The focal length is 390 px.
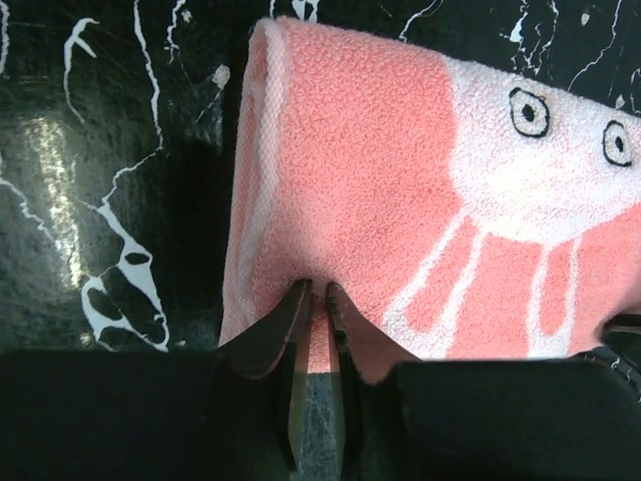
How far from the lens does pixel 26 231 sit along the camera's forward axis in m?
0.117

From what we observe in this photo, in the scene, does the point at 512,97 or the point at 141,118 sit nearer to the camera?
the point at 141,118

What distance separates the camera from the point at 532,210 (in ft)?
0.529

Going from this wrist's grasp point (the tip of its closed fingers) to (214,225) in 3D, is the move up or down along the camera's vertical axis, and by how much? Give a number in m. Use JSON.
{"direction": "up", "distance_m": 0.026}

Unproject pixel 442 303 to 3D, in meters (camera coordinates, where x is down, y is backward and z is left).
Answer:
(0.025, -0.164, -0.051)

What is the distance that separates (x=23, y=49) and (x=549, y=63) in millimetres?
189

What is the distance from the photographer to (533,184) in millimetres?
154

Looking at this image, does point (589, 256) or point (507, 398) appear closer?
point (507, 398)

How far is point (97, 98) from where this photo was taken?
11.2 centimetres

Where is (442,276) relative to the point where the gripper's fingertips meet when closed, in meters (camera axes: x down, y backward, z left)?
(-0.006, -0.010, -0.051)

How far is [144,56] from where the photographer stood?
113 millimetres

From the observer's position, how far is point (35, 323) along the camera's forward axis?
4.97 inches

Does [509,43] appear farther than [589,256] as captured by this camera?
No

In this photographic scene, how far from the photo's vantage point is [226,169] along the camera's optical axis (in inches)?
5.20

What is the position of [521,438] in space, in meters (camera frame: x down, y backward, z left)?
(0.015, -0.030, -0.016)

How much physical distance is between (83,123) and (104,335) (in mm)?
71

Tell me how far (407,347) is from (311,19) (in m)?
0.129

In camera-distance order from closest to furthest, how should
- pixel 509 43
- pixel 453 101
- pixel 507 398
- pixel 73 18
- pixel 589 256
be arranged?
1. pixel 507 398
2. pixel 73 18
3. pixel 453 101
4. pixel 509 43
5. pixel 589 256

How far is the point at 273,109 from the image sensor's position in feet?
0.349

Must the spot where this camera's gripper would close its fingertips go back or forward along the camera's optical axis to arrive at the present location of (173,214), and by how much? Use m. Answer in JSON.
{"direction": "back", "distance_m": 0.019}

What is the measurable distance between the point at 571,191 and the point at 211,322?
156 mm

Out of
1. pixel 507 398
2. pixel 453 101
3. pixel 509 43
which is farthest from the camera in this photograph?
pixel 509 43

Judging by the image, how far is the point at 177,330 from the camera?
0.476 feet

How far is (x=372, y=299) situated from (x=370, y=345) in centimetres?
6.4

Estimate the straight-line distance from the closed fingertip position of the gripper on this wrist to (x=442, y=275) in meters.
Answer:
0.052

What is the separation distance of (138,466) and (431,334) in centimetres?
15.1

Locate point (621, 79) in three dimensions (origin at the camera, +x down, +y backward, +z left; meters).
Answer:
(-0.078, -0.183, -0.142)
